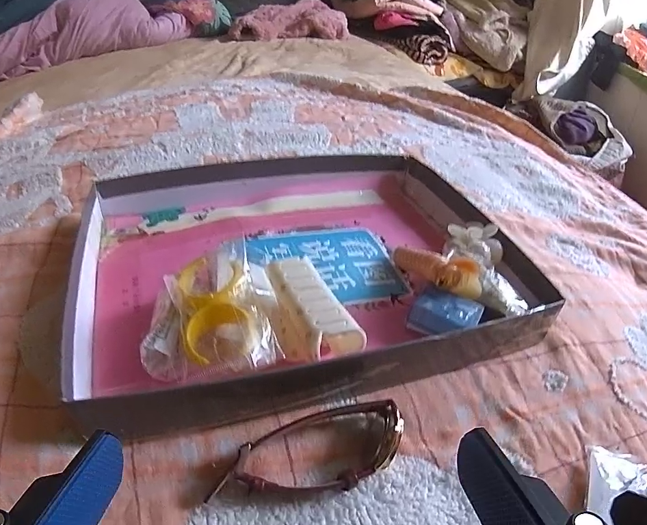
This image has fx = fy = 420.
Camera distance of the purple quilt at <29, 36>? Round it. 99 cm
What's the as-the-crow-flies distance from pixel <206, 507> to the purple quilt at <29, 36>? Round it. 150 cm
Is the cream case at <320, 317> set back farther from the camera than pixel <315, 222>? no
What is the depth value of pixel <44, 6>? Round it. 101 cm
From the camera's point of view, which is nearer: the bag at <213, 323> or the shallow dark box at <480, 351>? the bag
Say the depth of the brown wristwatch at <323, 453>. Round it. 19 cm
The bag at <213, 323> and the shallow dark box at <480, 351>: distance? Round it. 16 cm
